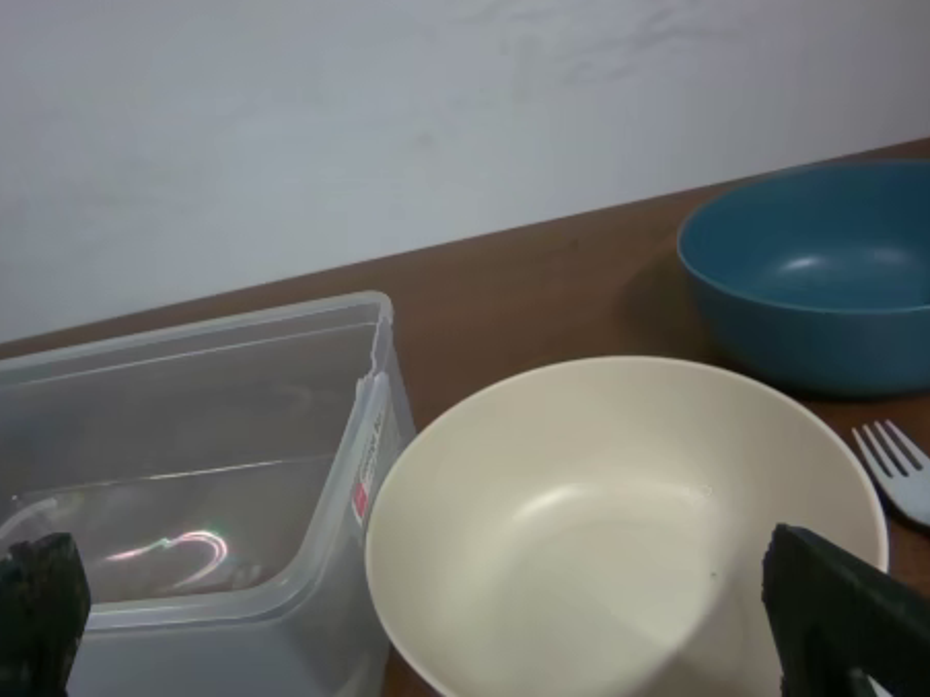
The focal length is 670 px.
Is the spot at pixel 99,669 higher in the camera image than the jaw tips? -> No.
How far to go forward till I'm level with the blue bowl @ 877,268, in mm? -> 306 millimeters or so.
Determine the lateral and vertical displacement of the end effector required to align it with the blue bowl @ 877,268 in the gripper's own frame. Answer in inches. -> You'd move 11.0 inches to the right and 2.5 inches down.
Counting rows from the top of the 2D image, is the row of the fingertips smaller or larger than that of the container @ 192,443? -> The row number is larger for the fingertips.
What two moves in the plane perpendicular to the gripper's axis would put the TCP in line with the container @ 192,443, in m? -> The sideways and vertical offset from the gripper's axis to the container @ 192,443 is 0.136 meters to the left and 0.168 meters down.
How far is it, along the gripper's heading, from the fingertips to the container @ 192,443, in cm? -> Still 27.4 centimeters.
